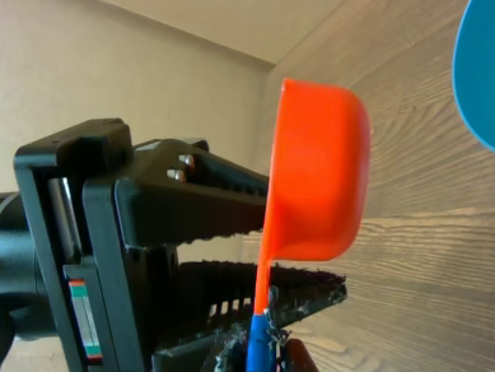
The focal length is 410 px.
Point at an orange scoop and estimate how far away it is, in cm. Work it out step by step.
Position in the image: (320, 161)
Opposite edges: (269, 196), (361, 207)
Size in the image = √((361 - 269)² + (207 - 196)²) = 93 px
Physical size ≈ 2.6 cm
Depth = focal length · physical size / size in the image = 410 · 2.6 / 93 = 11.5 cm
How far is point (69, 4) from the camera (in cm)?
78.4
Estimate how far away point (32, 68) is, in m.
0.77
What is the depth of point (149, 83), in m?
0.85
